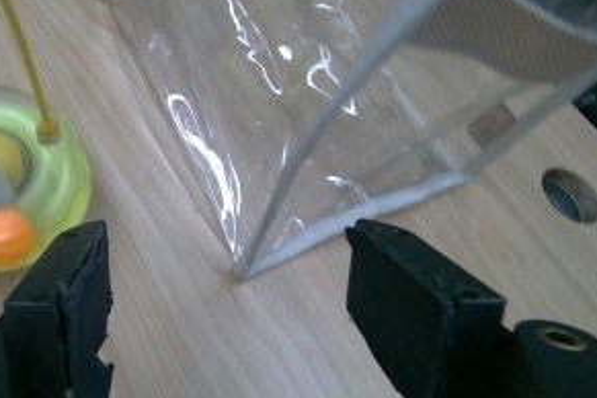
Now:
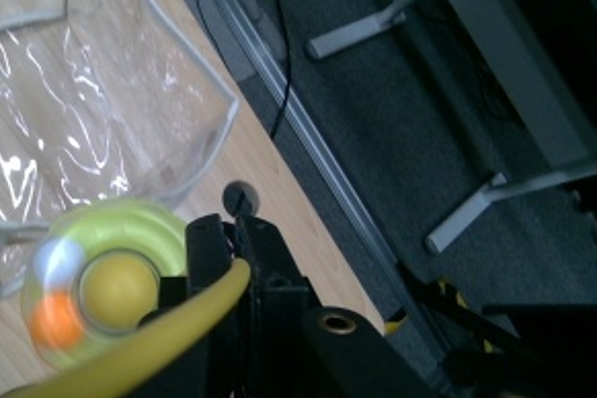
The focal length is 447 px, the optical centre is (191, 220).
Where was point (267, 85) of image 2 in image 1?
hidden
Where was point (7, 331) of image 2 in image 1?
[248, 334]
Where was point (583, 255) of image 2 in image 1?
out of view
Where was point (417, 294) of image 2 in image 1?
out of view
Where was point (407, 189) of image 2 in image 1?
out of view
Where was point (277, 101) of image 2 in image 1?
hidden
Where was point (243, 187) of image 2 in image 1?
[568, 179]
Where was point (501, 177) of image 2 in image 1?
out of view
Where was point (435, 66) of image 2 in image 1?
out of view
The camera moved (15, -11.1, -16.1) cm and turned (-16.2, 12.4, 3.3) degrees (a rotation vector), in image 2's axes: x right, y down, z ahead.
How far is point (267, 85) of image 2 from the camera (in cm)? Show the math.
Same point in image 1: hidden, so can't triangulate
Depth ≈ 138.6 cm
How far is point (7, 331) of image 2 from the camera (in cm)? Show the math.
Same point in image 1: (248, 334)
Lens distortion: small
Without the rotation = (248, 334) rotated by (16.2, -12.4, -3.3) degrees = (153, 204)
Shift in x = 153 - 7 = 146 px
Pixels from centre = 153 - 191 = -38 px
Depth = (focal length × move right - pixels from centre × move ahead) / shift = (447 × 15 - (-38) × (-16.1)) / 146 = (6705 - 611.8) / 146 = 6093.2 / 146 = 41.7 cm
